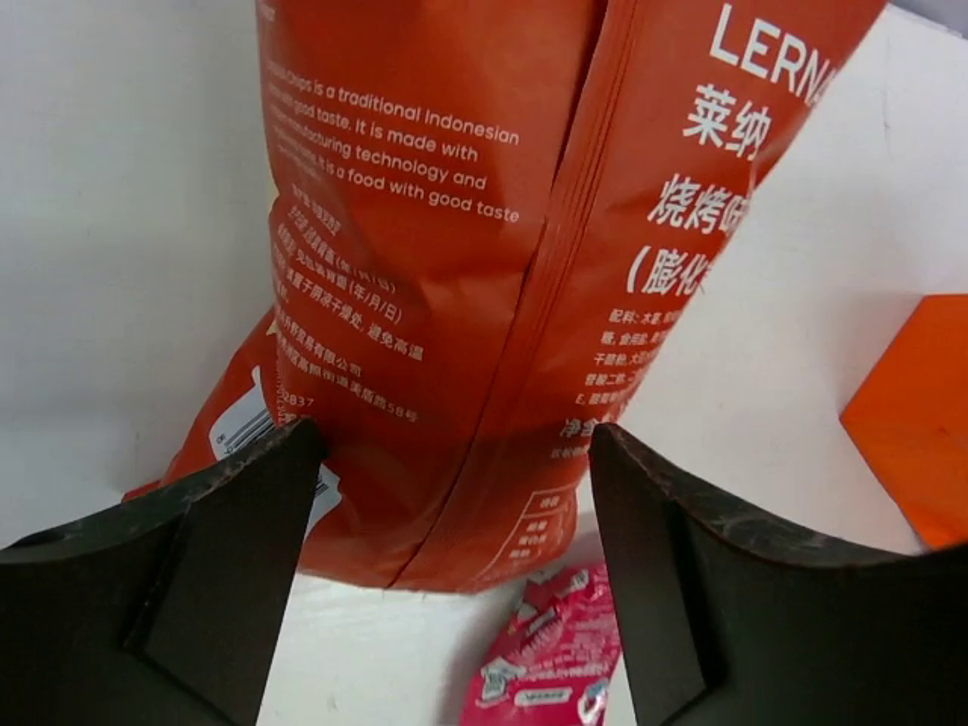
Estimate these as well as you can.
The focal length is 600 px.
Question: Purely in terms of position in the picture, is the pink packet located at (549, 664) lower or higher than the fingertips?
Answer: lower

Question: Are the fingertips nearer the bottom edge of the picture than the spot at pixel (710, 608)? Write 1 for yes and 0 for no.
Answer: 0

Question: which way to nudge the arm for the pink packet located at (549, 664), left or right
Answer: right

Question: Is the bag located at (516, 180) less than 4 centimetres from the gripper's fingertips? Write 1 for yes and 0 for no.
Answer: 0

